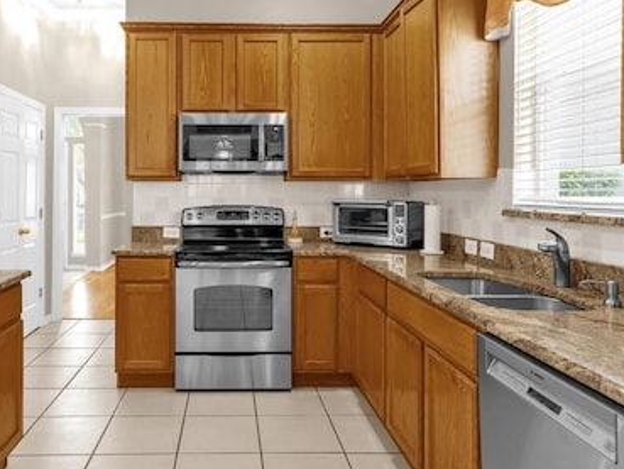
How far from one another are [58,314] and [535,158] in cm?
435

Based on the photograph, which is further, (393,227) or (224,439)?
(393,227)

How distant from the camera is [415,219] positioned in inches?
140

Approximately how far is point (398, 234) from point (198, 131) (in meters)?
1.55

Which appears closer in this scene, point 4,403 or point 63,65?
point 4,403

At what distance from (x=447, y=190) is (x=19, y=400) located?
9.04ft

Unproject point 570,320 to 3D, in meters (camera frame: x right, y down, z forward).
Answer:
(0.75, 0.25, 1.70)

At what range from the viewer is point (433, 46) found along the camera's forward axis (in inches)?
112

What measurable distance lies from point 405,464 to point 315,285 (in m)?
1.23

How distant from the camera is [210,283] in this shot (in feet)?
11.0

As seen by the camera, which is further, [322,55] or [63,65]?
[63,65]

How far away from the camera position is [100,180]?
27.5 ft

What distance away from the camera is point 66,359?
152 inches

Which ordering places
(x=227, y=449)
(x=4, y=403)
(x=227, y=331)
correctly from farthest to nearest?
(x=227, y=331), (x=227, y=449), (x=4, y=403)

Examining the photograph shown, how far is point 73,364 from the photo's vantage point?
3.76 meters

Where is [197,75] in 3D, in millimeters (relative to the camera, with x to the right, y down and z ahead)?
(-834, -1147, 3603)

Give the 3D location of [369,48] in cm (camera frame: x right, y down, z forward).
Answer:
(40, -136, 380)

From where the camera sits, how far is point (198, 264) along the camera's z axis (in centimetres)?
333

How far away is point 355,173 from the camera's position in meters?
3.86

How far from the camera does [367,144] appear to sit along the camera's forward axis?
3851 millimetres

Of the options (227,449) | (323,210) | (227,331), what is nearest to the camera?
(227,449)

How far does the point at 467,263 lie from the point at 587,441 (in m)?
1.87

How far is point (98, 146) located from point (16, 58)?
4521 millimetres
